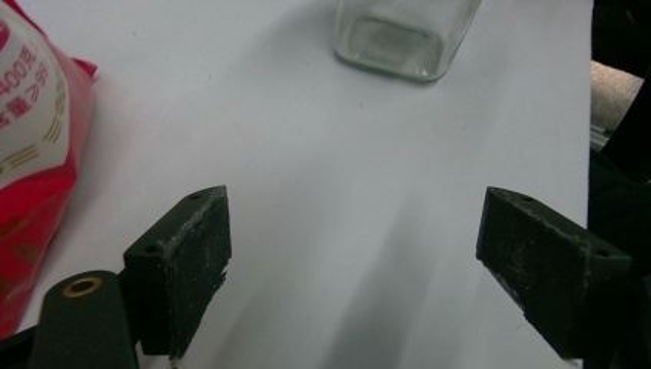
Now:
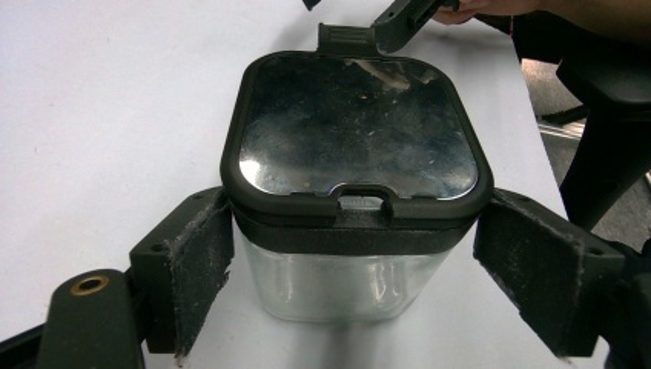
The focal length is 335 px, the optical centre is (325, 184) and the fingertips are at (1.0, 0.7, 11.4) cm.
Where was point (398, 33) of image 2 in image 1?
out of view
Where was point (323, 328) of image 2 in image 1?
[373, 75]
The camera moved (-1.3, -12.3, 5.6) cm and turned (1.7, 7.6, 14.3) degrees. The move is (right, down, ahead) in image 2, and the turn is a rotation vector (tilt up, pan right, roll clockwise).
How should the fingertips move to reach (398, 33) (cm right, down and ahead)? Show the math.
Same point in image 1: out of view, so can't triangulate
Estimated depth ≈ 24.3 cm
Right of the camera = (x − centre x) × depth / focal length = (398 − 325) × 24.3 / 335 = 5.3 cm
Down from the camera = (y − centre y) × depth / focal length = (33 − 184) × 24.3 / 335 = -11.0 cm
From the fingertips = (right, down, depth) − fingertips = (5.3, -11.0, 24.3) − (1.0, 0.7, 11.4) = (4.3, -11.7, 12.9) cm
Would closing now pinch that exact spot? no
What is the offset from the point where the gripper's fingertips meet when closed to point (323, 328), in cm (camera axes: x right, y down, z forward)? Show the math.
Same point in image 1: (373, 75)
Lens distortion: small
Corrected for the turn = (373, 75) rotated by (-1.7, -7.6, -14.3) degrees = (302, 83)
Disparity in y = 83 − 328 = -245 px
Pixels from centre = 83 − 184 = -101 px
Depth = (focal length × move down − pixels from centre × move ahead) / disparity = (335 × (-12.3) − (-101) × 5.6) / (-245) = (-4120.5 − (-565.6)) / (-245) = -3554.9 / (-245) = 14.5 cm
Right of the camera = (x − centre x) × depth / focal length = (323 − 325) × 14.5 / 335 = -0.1 cm
Down from the camera = (y − centre y) × depth / focal length = (328 − 184) × 14.5 / 335 = 6.2 cm
From the fingertips = (right, down, depth) − fingertips = (-0.1, 6.2, 14.5) − (1.0, 0.7, 11.4) = (-1.1, 5.5, 3.1) cm
Would closing now pinch that exact spot? no
